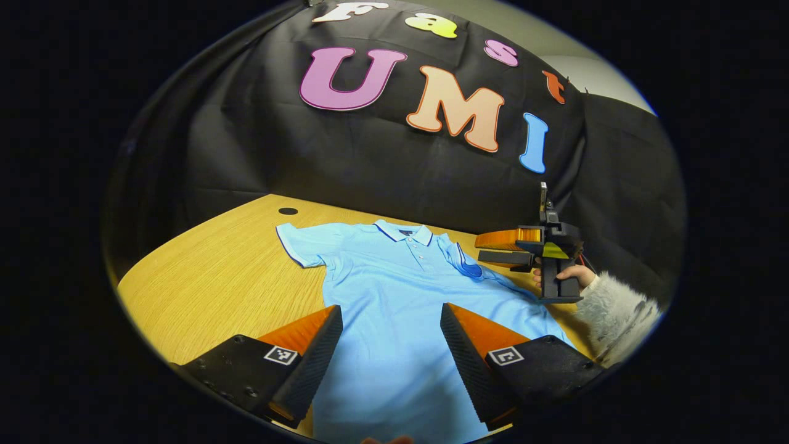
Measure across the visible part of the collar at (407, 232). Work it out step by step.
True size ≈ 14.8 cm
Edges: (379, 229), (432, 236)
Apparent size = √((432 - 379)² + (236 - 229)²) = 53 px
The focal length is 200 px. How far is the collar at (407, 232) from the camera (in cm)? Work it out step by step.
Distance = focal length · true size / apparent size = 200 · 14.8 / 53 = 55.8 cm
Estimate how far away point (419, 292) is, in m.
0.283
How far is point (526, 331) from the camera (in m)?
0.205
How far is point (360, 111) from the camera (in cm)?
48.4
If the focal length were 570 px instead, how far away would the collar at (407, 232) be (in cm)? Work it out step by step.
Distance = focal length · true size / apparent size = 570 · 14.8 / 53 = 159.2 cm
